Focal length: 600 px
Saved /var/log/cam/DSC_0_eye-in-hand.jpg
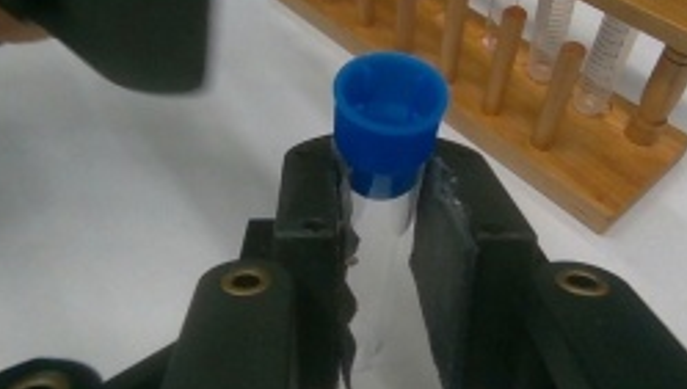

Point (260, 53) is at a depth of 0.343 meters.
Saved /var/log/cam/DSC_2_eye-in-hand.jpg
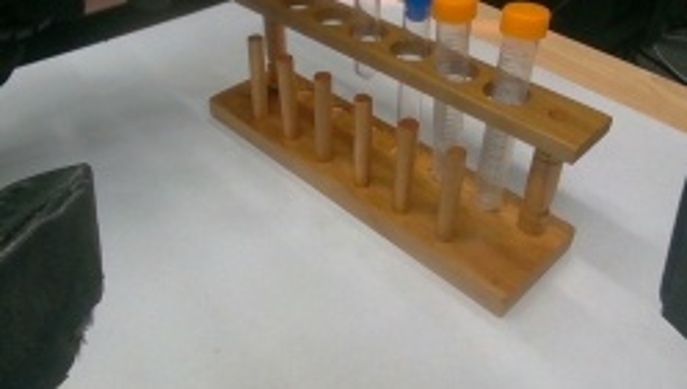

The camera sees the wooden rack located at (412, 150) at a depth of 0.302 meters.
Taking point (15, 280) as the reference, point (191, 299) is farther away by 0.235 meters.
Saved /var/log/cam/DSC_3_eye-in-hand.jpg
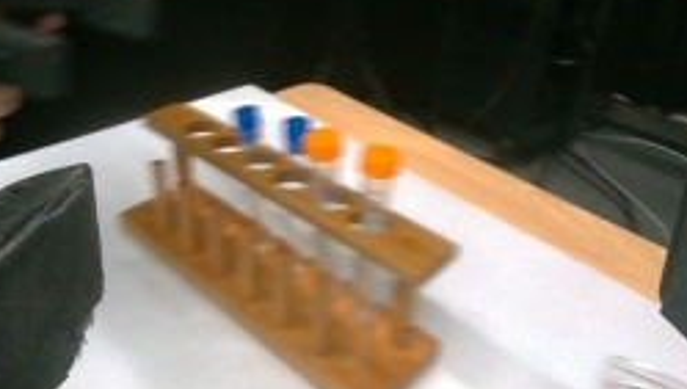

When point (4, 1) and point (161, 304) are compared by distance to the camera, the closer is point (4, 1).
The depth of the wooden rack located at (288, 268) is 0.331 meters.
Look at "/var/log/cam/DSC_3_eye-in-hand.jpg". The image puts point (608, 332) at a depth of 0.391 meters.
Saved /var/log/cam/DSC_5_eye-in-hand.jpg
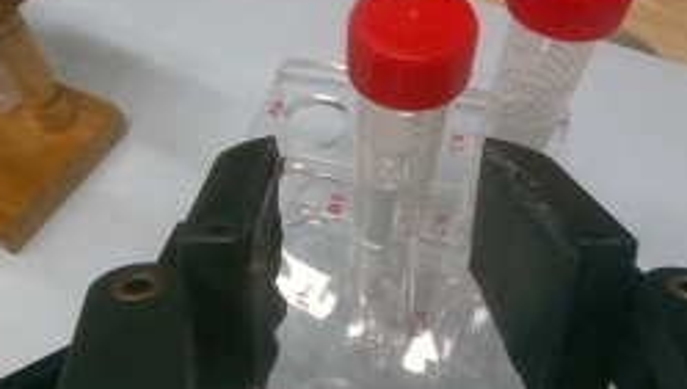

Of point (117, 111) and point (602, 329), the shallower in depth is point (602, 329).
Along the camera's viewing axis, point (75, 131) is 0.228 meters out.
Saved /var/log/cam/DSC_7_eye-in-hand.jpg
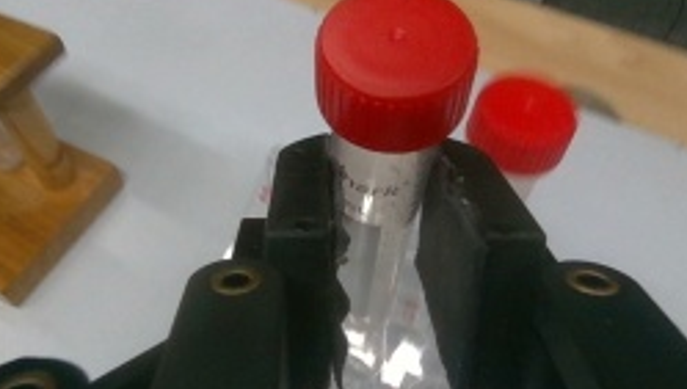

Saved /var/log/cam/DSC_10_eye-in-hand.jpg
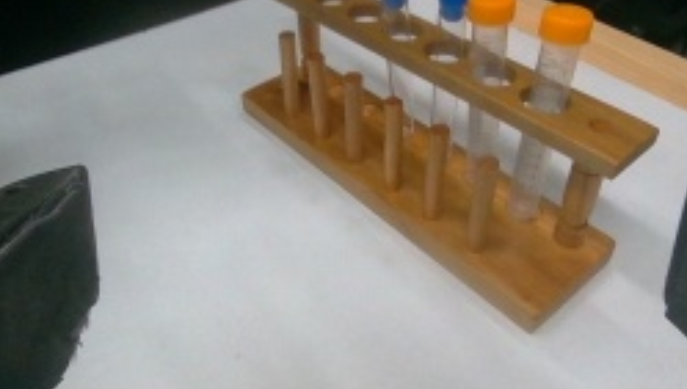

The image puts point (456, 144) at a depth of 0.361 meters.
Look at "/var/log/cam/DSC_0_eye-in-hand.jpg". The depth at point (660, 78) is 0.252 meters.
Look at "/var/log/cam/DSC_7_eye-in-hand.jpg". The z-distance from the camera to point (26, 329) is 0.225 meters.
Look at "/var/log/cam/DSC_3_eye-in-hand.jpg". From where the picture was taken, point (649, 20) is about 2.021 meters away.
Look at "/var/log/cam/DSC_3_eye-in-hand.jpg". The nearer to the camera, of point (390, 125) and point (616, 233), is point (616, 233).
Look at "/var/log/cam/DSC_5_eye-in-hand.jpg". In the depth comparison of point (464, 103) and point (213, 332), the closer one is point (213, 332).
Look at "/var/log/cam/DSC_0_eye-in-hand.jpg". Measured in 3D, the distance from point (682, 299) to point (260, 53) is 0.242 meters.
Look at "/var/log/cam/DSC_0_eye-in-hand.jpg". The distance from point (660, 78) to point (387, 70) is 0.215 meters.
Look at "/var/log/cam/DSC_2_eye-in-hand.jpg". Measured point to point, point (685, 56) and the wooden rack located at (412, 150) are 1.767 meters apart.
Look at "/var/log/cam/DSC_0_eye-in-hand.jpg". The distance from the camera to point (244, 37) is 0.353 meters.
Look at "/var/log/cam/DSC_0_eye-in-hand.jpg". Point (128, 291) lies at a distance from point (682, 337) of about 0.223 meters.
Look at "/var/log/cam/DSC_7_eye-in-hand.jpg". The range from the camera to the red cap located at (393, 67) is 0.062 meters.
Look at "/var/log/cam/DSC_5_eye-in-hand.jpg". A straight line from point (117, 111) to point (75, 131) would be 0.018 meters long.
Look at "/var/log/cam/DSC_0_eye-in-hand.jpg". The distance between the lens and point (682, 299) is 0.250 meters.
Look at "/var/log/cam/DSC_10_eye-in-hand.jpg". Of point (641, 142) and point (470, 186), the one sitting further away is point (470, 186).
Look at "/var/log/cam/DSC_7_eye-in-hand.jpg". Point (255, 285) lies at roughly 0.068 meters from the camera.
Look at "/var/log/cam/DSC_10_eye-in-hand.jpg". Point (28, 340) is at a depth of 0.071 meters.
